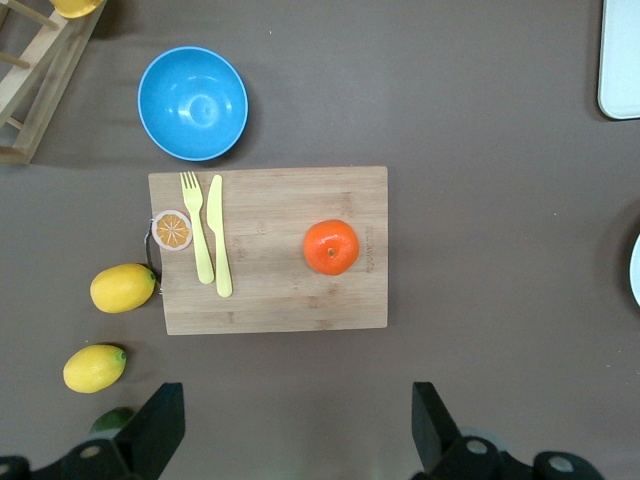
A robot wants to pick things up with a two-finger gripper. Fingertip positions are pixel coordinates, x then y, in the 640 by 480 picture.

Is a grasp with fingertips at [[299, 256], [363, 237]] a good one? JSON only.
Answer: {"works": true}

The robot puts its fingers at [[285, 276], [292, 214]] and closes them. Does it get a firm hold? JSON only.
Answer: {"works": false, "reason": "misses"}

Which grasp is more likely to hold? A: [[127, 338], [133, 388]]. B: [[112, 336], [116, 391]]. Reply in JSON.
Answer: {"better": "B", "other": "slips"}

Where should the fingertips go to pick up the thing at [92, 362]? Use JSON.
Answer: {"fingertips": [[75, 344], [120, 385]]}

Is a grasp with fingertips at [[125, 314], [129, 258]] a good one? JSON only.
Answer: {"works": true}

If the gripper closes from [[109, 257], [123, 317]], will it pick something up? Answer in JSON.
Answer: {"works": true}

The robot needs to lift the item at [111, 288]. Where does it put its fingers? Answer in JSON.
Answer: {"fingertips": [[107, 260], [144, 311]]}

